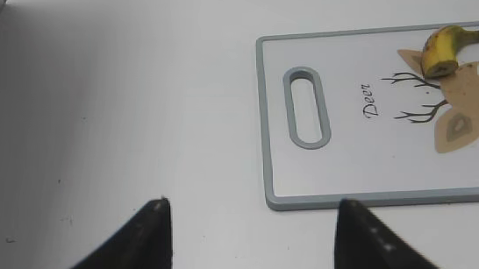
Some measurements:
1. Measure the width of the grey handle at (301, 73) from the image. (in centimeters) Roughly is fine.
4
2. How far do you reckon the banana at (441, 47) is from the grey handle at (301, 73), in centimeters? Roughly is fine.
14
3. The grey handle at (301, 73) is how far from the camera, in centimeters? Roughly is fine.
48
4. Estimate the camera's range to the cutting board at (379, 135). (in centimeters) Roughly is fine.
41
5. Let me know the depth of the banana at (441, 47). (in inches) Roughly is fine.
18
